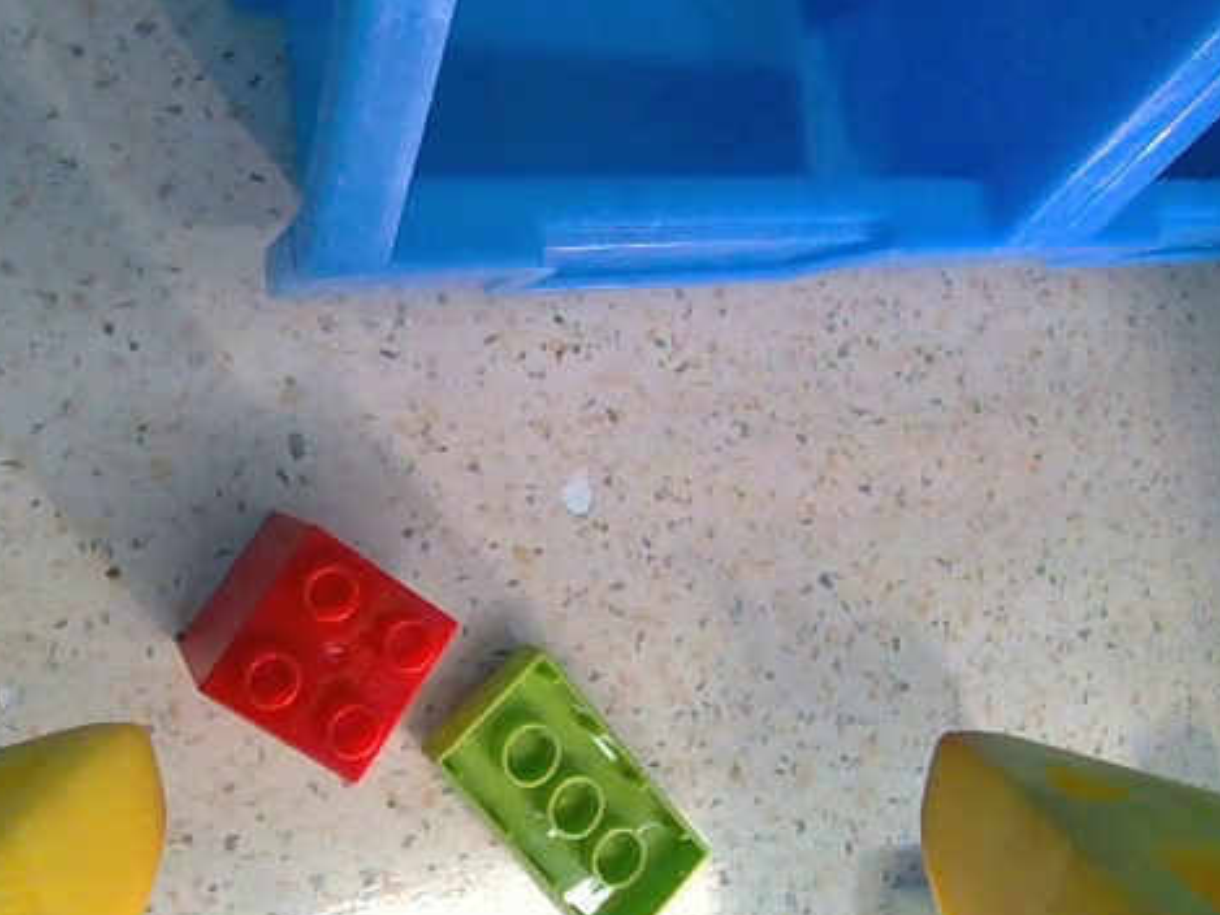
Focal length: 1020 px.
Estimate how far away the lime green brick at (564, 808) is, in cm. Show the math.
Physical size ~ 3.1 cm
Edges: (516, 849), (629, 753)
Apparent size = sqrt((629 - 516)**2 + (849 - 753)**2) = 148 px
Distance = focal length * physical size / apparent size = 1020 * 3.1 / 148 = 21.4 cm
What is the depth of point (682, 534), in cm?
23.7
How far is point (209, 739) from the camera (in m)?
0.194
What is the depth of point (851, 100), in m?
0.238
